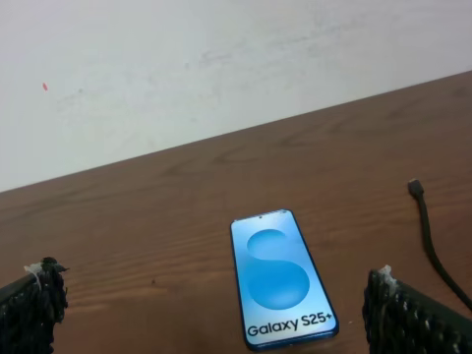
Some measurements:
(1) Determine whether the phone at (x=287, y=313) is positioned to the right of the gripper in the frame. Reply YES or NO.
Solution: YES.
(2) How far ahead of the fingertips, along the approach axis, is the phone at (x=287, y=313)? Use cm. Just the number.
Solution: 11.5
